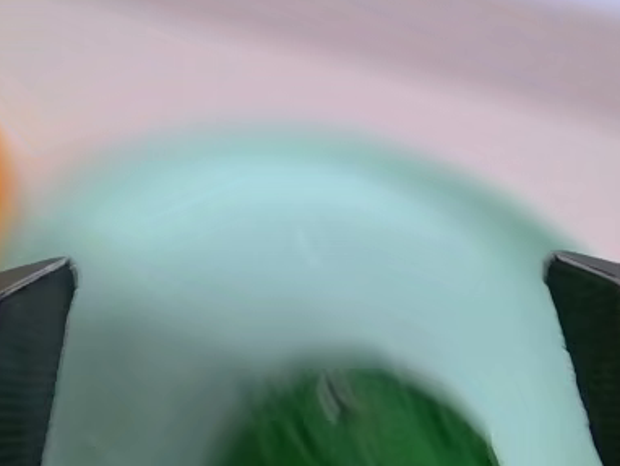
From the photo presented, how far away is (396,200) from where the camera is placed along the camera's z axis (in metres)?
0.245

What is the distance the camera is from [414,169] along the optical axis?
0.250 m

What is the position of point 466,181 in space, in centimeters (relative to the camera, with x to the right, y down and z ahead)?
(5.8, -2.0, 24.9)

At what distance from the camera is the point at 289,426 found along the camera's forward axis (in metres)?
0.118

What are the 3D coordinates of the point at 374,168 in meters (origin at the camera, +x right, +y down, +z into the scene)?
(0.024, -0.025, 0.249)

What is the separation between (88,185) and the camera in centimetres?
19.9

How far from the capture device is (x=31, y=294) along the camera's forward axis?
0.079 m

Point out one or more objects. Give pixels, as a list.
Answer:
- pale mint green plate [270, 255]

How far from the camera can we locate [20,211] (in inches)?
7.68

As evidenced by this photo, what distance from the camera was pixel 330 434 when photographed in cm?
11.6

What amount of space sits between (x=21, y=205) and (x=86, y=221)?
2.6 centimetres

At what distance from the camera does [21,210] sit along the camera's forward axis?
0.643 ft
